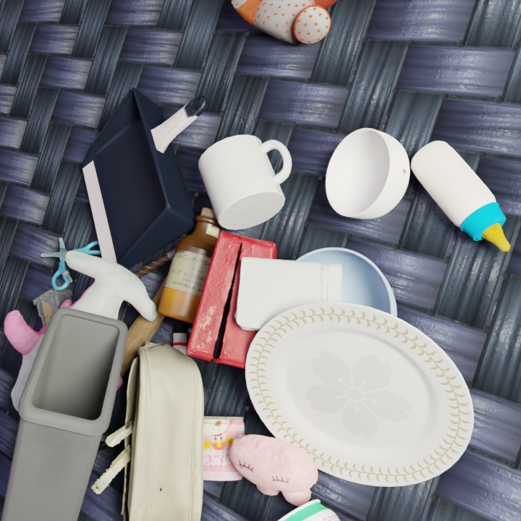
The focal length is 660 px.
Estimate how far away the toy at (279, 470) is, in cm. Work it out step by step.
Opposite edges: (229, 450), (316, 483)
True size ≈ 10.9 cm
Size in pixels = √((316 - 229)² + (483 - 450)²) = 93 px
Distance = focal length · true size / size in pixels = 660 · 10.9 / 93 = 77.4 cm
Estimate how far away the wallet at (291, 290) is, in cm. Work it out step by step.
Opposite edges: (237, 293), (341, 293)
True size ≈ 11.5 cm
Size in pixels = 341 - 237 = 104 px
Distance = focal length · true size / size in pixels = 660 · 11.5 / 104 = 73.0 cm
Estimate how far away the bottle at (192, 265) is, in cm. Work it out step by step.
Opposite edges: (206, 207), (173, 318)
True size ≈ 15.8 cm
Size in pixels = √((206 - 173)² + (318 - 207)²) = 116 px
Distance = focal length · true size / size in pixels = 660 · 15.8 / 116 = 89.9 cm
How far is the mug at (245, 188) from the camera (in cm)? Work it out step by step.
Opposite edges: (243, 134), (243, 229)
True size ≈ 12.5 cm
Size in pixels = 229 - 134 = 95 px
Distance = focal length · true size / size in pixels = 660 · 12.5 / 95 = 86.8 cm
